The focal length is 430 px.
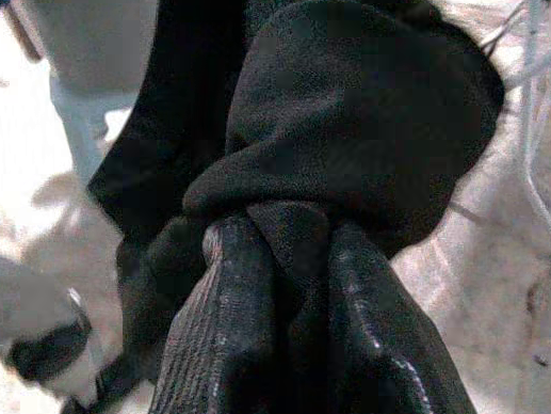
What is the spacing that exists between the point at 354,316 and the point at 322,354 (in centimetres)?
1.0

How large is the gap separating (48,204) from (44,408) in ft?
1.501

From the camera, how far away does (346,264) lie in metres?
0.071

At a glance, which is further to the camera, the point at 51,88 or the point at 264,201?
the point at 51,88

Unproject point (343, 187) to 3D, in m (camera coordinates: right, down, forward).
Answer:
(0.013, -0.004, 0.084)

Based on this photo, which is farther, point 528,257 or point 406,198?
point 528,257

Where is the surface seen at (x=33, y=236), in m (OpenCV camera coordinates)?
(-0.543, 0.066, 0.952)

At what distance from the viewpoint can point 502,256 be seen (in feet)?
3.133

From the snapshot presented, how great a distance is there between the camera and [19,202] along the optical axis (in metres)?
1.005

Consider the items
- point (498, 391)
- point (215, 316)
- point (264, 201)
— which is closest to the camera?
point (215, 316)

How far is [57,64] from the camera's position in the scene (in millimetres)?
781

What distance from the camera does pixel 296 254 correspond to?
0.074 m

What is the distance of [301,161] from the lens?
0.281 ft

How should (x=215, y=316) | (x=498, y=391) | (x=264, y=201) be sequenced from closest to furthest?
(x=215, y=316)
(x=264, y=201)
(x=498, y=391)

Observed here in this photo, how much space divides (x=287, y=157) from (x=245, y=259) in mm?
25

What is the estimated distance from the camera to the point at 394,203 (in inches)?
3.49

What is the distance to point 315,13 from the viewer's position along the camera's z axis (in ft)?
0.316

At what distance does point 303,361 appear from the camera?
0.067 meters

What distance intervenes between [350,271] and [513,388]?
0.908m

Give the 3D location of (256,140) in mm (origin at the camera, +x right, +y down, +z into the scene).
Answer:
(-4, -15, 97)

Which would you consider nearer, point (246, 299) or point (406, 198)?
point (246, 299)
